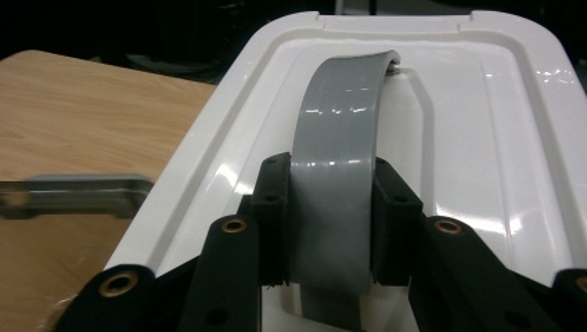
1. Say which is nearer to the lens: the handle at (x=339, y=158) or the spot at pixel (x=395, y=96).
the handle at (x=339, y=158)
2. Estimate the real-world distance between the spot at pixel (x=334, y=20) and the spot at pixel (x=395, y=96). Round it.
around 8 cm
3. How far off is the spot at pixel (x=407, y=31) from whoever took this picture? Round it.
around 20 cm
